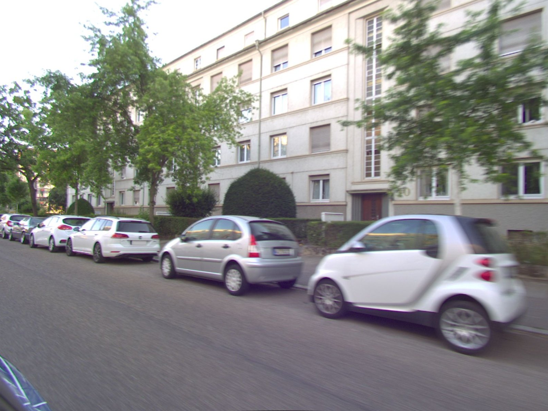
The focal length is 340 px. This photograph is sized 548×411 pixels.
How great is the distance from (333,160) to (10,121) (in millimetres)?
31206

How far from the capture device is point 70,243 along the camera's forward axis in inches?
490

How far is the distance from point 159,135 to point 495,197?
14874 millimetres

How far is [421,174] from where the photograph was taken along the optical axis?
422 inches

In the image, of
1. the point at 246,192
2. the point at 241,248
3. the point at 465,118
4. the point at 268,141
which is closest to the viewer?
the point at 241,248

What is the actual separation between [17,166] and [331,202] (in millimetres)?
29581

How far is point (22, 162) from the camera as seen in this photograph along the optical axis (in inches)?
1275

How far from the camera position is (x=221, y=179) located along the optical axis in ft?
91.0

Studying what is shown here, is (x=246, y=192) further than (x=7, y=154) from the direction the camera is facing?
No

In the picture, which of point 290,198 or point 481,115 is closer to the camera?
point 481,115

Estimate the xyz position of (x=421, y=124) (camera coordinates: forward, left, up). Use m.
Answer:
(9.20, -4.02, 2.16)

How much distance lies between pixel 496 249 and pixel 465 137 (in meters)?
4.80

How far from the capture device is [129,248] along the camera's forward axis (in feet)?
34.0

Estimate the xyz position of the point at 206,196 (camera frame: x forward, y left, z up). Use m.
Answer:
(23.29, 4.57, 0.57)

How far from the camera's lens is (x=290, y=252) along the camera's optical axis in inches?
266

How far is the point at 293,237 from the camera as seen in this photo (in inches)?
279

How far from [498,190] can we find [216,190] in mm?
19908

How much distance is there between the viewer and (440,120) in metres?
8.88

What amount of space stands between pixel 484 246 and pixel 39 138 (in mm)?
30968

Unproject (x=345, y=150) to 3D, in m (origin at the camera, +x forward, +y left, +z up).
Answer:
(19.84, -4.15, 3.14)

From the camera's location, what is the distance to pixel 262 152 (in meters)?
24.7

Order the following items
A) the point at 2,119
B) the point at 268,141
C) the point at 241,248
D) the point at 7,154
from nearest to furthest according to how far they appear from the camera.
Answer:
1. the point at 241,248
2. the point at 268,141
3. the point at 2,119
4. the point at 7,154

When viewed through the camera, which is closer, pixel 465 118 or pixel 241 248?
pixel 241 248
